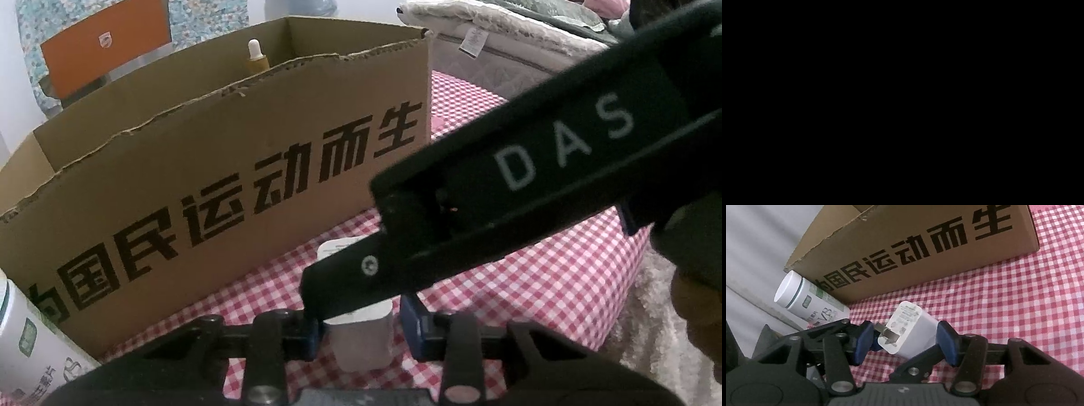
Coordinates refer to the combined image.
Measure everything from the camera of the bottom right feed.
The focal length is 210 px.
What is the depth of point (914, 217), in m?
0.161
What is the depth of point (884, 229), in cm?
17.7
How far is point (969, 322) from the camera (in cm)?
17.8
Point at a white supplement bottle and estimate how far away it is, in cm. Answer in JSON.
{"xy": [803, 298], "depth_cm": 25.5}
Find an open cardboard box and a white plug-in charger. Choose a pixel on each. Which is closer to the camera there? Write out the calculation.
Open cardboard box: at (929, 240), depth ≈ 18.1 cm
White plug-in charger: at (915, 327), depth ≈ 13.8 cm
Depths: 13.8 < 18.1
Closer: white plug-in charger
